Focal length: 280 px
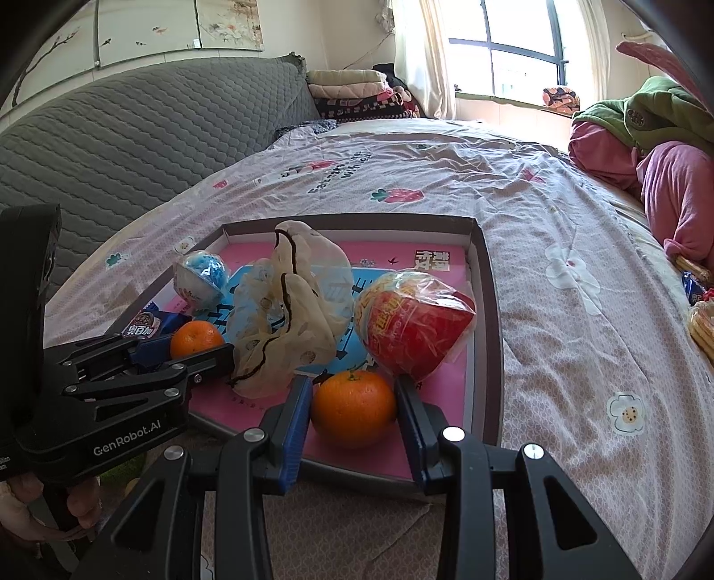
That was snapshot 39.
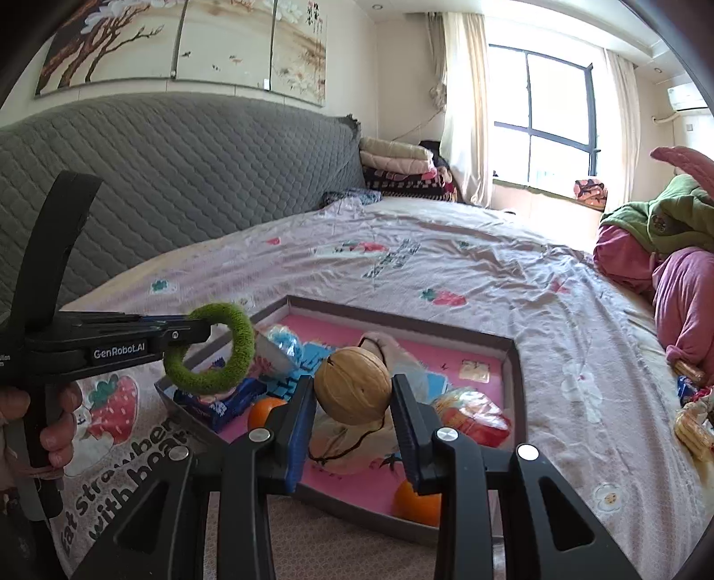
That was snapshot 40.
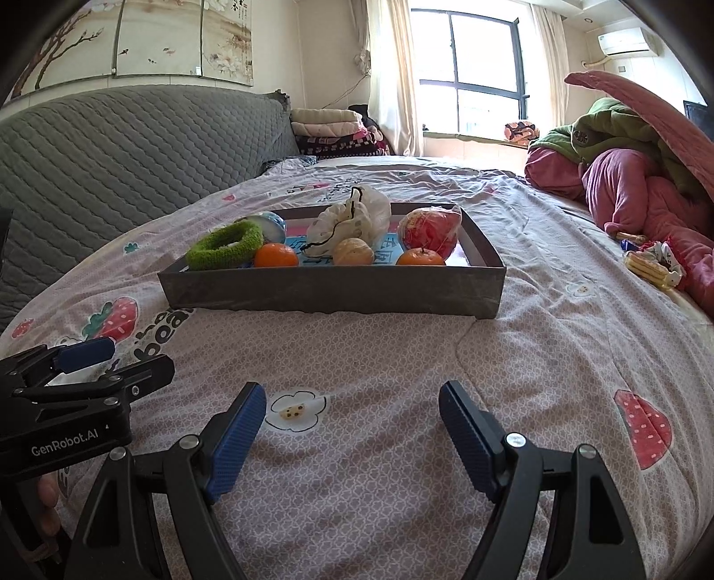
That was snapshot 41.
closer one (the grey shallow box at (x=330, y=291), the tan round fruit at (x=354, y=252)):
the grey shallow box
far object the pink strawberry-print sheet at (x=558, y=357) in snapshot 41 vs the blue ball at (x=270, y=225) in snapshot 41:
the blue ball
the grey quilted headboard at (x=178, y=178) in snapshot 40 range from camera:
64.5 centimeters
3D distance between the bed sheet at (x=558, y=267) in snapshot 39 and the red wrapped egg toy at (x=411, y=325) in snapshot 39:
20.0 centimeters
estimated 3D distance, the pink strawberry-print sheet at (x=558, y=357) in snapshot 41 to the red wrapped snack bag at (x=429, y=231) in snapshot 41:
13.6 centimeters
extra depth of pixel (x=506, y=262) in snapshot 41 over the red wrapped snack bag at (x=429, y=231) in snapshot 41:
4.2 centimeters
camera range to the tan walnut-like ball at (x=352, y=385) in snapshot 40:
10.3 centimeters
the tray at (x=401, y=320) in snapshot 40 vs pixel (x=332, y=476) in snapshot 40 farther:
the tray at (x=401, y=320) in snapshot 40
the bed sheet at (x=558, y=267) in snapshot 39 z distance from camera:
20.5 centimeters
